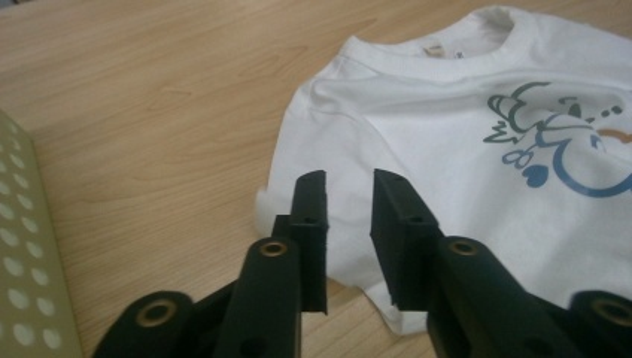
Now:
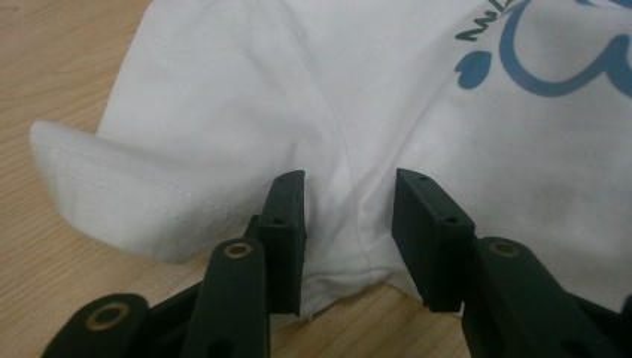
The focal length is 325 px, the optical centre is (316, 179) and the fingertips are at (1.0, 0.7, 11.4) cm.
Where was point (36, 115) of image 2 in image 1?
[203, 168]
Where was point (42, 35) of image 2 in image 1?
[206, 113]
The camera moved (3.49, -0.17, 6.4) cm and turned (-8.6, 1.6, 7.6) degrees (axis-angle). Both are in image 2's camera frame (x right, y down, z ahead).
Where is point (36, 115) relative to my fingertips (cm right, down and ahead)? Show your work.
Same point in image 1: (203, 168)
Lens distortion: small
With the camera's turn undone = (203, 168) rotated by (8.6, -1.6, -7.6) degrees = (187, 134)
Shift in x = 187 - 36 = 151 px
Pixels from centre = 187 - 316 = -129 px
Depth = (focal length · move right - pixels from centre · move ahead) / shift = (325 · 3.49 - (-129) · 6.4) / 151 = (1134.25 - (-825.6)) / 151 = 1959.85 / 151 = 13.0 cm
Right of the camera = (x - centre x) · depth / focal length = (36 - 316) · 13.0 / 325 = -11.2 cm
Down from the camera = (y - centre y) · depth / focal length = (115 - 179) · 13.0 / 325 = -2.6 cm
From the fingertips = (right, down, depth) - fingertips = (-11.2, -2.6, 13.0) - (1.0, 0.7, 11.4) = (-12.2, -3.3, 1.6) cm
Is that point where the fingertips would close? no
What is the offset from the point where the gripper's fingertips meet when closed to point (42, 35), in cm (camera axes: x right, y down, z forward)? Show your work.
Same point in image 1: (206, 113)
Lens distortion: small
With the camera's turn undone = (206, 113) rotated by (8.6, -1.6, -7.6) degrees = (180, 76)
Shift in x = 180 - 42 = 138 px
Pixels from centre = 180 - 316 = -136 px
Depth = (focal length · move right - pixels from centre · move ahead) / shift = (325 · 3.49 - (-136) · 6.4) / 138 = (1134.25 - (-870.4)) / 138 = 2004.65 / 138 = 14.5 cm
Right of the camera ≈ -12.4 cm
Down from the camera ≈ -6.5 cm
From the fingertips = (right, down, depth) - fingertips = (-12.4, -6.5, 14.5) - (1.0, 0.7, 11.4) = (-13.4, -7.2, 3.1) cm
Is that point where the fingertips would close? no
